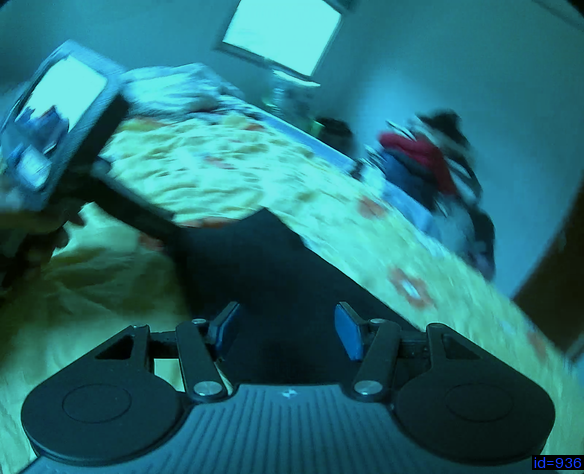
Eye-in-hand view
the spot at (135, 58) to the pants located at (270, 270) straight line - 2117 mm
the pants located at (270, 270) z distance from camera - 263 mm
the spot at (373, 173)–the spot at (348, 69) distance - 2272 mm
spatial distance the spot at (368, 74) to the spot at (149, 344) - 3181 mm
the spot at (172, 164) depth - 427 mm
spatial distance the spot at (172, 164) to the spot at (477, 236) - 2151 mm
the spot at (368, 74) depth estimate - 2478 mm
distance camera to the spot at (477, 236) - 1780 mm
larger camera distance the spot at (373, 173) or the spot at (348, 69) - the spot at (348, 69)
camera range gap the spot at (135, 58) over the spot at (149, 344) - 1325 mm
